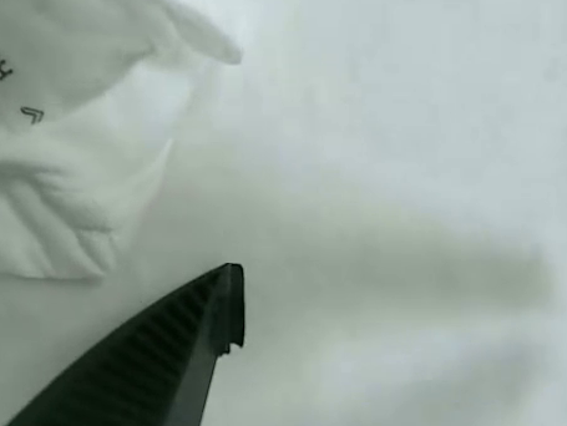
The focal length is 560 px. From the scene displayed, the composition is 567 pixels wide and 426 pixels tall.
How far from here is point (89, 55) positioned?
120mm

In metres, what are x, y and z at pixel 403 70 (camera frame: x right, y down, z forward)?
(0.026, -0.031, 0.122)

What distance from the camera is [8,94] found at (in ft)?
0.393

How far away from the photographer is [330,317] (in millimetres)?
127

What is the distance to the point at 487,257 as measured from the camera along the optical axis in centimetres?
12.6

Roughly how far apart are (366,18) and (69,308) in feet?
0.299

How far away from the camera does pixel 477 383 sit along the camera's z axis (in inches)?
5.10

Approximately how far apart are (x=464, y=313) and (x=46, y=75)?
4.15 inches

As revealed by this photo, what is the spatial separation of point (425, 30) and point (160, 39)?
0.187ft

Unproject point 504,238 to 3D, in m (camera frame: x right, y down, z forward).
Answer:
(0.049, 0.006, 0.126)

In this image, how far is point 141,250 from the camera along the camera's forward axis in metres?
0.124

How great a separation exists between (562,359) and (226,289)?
0.078 meters

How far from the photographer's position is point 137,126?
121 millimetres

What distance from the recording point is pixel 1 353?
126 mm

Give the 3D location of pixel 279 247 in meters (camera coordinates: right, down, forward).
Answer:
(-0.001, 0.008, 0.125)

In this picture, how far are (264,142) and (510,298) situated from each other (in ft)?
0.213

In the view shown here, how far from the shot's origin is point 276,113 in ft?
0.400
